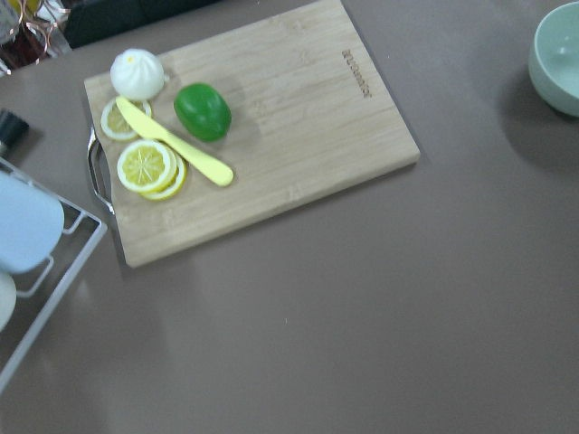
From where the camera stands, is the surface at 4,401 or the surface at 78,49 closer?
The surface at 4,401.
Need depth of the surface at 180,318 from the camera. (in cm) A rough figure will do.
42 cm.
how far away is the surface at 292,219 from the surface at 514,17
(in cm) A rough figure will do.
38 cm.
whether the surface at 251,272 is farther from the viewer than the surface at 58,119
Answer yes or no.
No.
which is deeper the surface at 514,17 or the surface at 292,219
The surface at 514,17.
